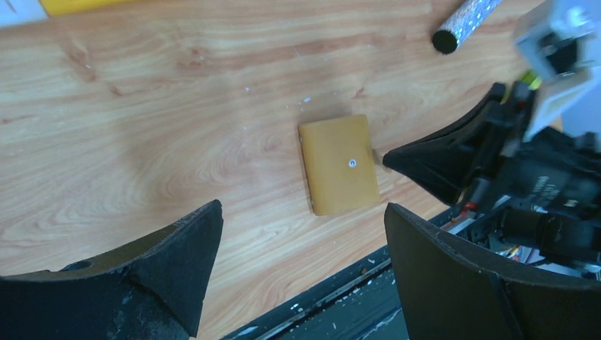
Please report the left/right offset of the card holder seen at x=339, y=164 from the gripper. right 37 millimeters
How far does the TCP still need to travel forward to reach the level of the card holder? approx. 139 millimeters
